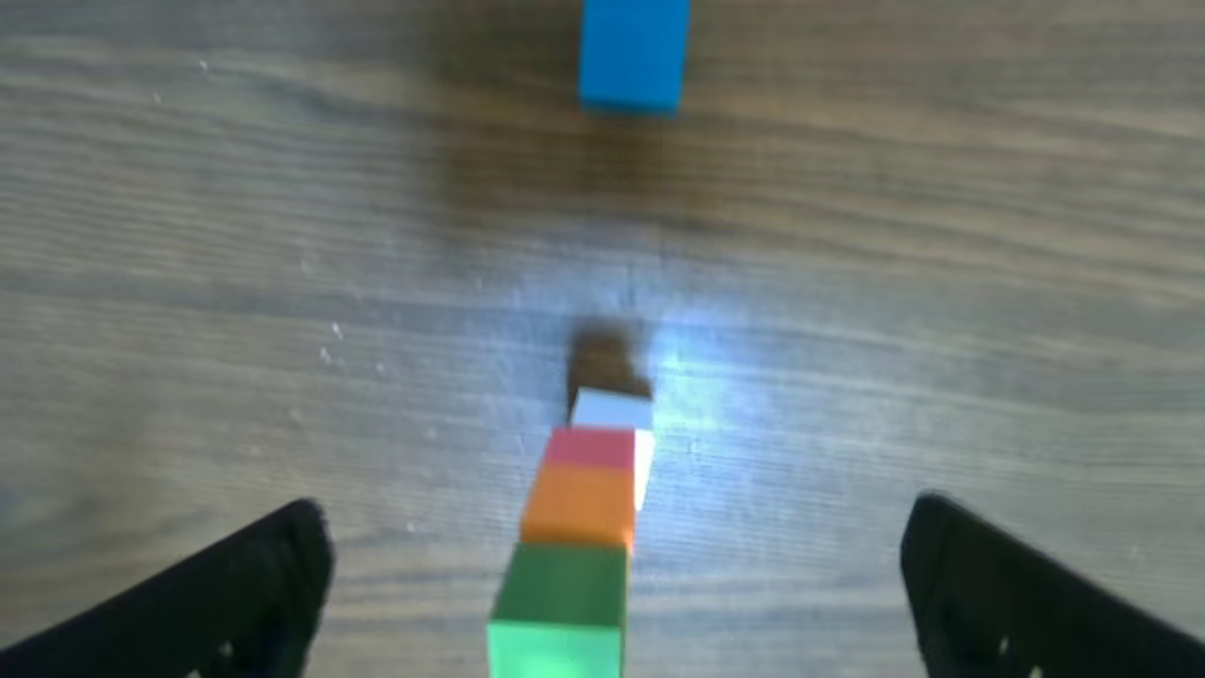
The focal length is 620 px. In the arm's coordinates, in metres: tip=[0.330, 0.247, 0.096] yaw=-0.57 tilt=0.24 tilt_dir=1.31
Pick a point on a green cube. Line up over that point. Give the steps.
Green cube: pixel (558, 620)
Spot straight below the gripper: (630, 348)
Offset right in the image ≈ -0.008 m
Offset up in the image ≈ -0.028 m
Image right, in the arm's axes = (cos(yaw), sin(yaw)) = (cos(-0.57), sin(-0.57)) = (0.842, -0.540)
Image up, in the arm's axes = (-sin(yaw), cos(yaw)) = (0.540, 0.842)
Move = offset right × image right + offset up × image up = -0.008 × (0.842, -0.540) + (-0.028) × (0.540, 0.842) = (-0.022, -0.019) m
Target = tip + move = (0.330, 0.247) + (-0.022, -0.019) = (0.308, 0.228) m
Length of the move = √((-0.022)² + (-0.019)²) = 0.029 m
Lined up already (within 0.02 m)? 0.029 ≥ 0.02, so no
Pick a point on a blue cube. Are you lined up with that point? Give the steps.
Blue cube: pixel (633, 29)
Spot straight below the gripper: (630, 348)
Offset right in the image ≈ 0.000 m
Offset up in the image ≈ 0.091 m
Image right, in the arm's axes = (cos(yaw), sin(yaw)) = (cos(-0.57), sin(-0.57)) = (0.842, -0.540)
Image up, in the arm's axes = (-sin(yaw), cos(yaw)) = (0.540, 0.842)
Move = offset right × image right + offset up × image up = 0.000 × (0.842, -0.540) + 0.091 × (0.540, 0.842) = (0.049, 0.077) m
Target = tip + move = (0.330, 0.247) + (0.049, 0.077) = (0.379, 0.324) m
Length of the move = √(0.049² + 0.077²) = 0.091 m
Lined up (within 0.02 m)? 0.091 ≥ 0.02, so no
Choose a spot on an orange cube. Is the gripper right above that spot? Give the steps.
Orange cube: pixel (578, 511)
Spot straight below the gripper: (630, 348)
Offset right in the image ≈ -0.008 m
Offset up in the image ≈ -0.021 m
Image right, in the arm's axes = (cos(yaw), sin(yaw)) = (cos(-0.57), sin(-0.57)) = (0.842, -0.540)
Image up, in the arm's axes = (-sin(yaw), cos(yaw)) = (0.540, 0.842)
Move = offset right × image right + offset up × image up = -0.008 × (0.842, -0.540) + (-0.021) × (0.540, 0.842) = (-0.018, -0.013) m
Target = tip + move = (0.330, 0.247) + (-0.018, -0.013) = (0.312, 0.234) m
Length of the move = √((-0.018)² + (-0.013)²) = 0.022 m
Lined up (within 0.02 m)? 0.022 ≥ 0.02, so no
